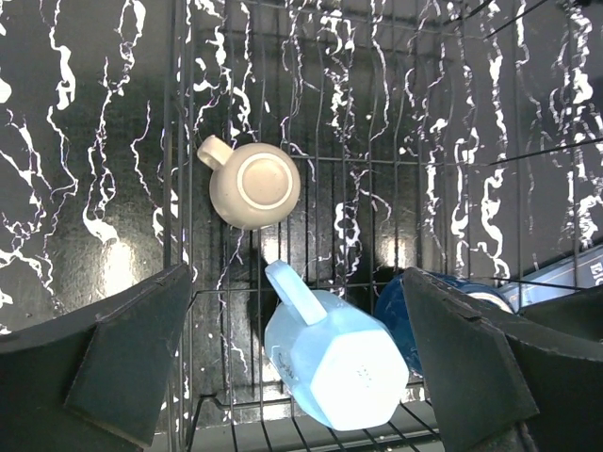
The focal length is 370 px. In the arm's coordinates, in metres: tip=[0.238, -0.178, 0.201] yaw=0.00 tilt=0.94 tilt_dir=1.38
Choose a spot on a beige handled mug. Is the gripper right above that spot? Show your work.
Beige handled mug: pixel (254, 184)
Where the gripper would land: (245, 260)
Error right in the picture: about -0.004 m
Error up in the picture: about 0.057 m
Picture right, in the arm's axes = (cos(yaw), sin(yaw)) = (cos(0.00), sin(0.00)) = (1.000, 0.000)
Picture up, in the arm's axes = (-sin(yaw), cos(yaw)) = (0.000, 1.000)
Move = error right * picture right + error up * picture up = -0.004 * (1.000, 0.000) + 0.057 * (0.000, 1.000) = (-0.004, 0.057) m
Target = tip + move = (0.238, -0.178) + (-0.004, 0.057) = (0.234, -0.121) m
Length of the move = sqrt((-0.004)^2 + 0.057^2) = 0.057 m
Lined up (within 0.02 m)? 0.057 >= 0.02, so no
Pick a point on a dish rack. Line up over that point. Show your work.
Dish rack: pixel (308, 77)
Where the gripper would land: (245, 260)
Error right in the picture: about 0.055 m
Error up in the picture: about 0.176 m
Picture right, in the arm's axes = (cos(yaw), sin(yaw)) = (cos(0.00), sin(0.00)) = (1.000, 0.000)
Picture up, in the arm's axes = (-sin(yaw), cos(yaw)) = (0.000, 1.000)
Move = error right * picture right + error up * picture up = 0.055 * (1.000, 0.000) + 0.176 * (0.000, 1.000) = (0.055, 0.176) m
Target = tip + move = (0.238, -0.178) + (0.055, 0.176) = (0.293, -0.002) m
Length of the move = sqrt(0.055^2 + 0.176^2) = 0.184 m
Lined up before the move (within 0.02 m)? 0.184 >= 0.02, so no
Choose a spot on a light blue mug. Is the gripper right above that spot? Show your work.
Light blue mug: pixel (335, 357)
Where the gripper would land: (245, 260)
Error right in the picture: about 0.038 m
Error up in the picture: about -0.050 m
Picture right, in the arm's axes = (cos(yaw), sin(yaw)) = (cos(0.00), sin(0.00)) = (1.000, 0.000)
Picture up, in the arm's axes = (-sin(yaw), cos(yaw)) = (0.000, 1.000)
Move = error right * picture right + error up * picture up = 0.038 * (1.000, 0.000) + (-0.050) * (0.000, 1.000) = (0.038, -0.050) m
Target = tip + move = (0.238, -0.178) + (0.038, -0.050) = (0.276, -0.228) m
Length of the move = sqrt(0.038^2 + (-0.050)^2) = 0.063 m
Lined up (within 0.02 m)? 0.063 >= 0.02, so no
